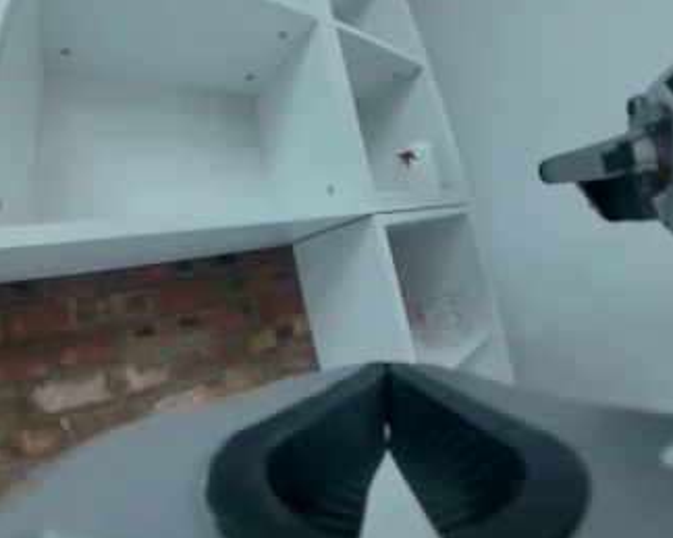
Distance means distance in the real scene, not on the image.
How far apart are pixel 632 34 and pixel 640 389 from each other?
955 mm

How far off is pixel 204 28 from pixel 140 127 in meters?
0.20

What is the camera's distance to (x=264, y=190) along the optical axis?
0.59 m

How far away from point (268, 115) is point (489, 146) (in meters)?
0.66

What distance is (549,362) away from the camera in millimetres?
821

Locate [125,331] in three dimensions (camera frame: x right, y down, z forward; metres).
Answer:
(-0.353, 0.114, 0.493)

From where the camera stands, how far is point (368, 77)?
1.939 feet

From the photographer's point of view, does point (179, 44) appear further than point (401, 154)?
No

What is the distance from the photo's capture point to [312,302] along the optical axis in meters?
0.58

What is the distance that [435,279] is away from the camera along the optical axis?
67.4 centimetres

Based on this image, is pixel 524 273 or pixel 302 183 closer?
pixel 302 183

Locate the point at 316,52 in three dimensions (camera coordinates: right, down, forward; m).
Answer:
(-0.039, -0.336, 0.420)

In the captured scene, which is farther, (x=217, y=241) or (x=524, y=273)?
(x=524, y=273)

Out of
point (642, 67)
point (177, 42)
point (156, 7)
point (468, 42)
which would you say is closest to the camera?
point (156, 7)

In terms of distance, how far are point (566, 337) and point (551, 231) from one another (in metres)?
0.31

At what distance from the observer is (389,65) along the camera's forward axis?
554 millimetres

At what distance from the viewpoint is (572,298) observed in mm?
737

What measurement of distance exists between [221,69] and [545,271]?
936 mm

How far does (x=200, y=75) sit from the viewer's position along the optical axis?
0.48 metres

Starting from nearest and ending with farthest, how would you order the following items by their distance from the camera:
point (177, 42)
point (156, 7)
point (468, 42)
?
point (156, 7), point (177, 42), point (468, 42)

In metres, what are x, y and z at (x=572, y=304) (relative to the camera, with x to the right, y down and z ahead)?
(0.644, 0.123, 0.740)

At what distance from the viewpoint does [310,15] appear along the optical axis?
0.39 meters

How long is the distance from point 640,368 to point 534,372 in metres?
0.31
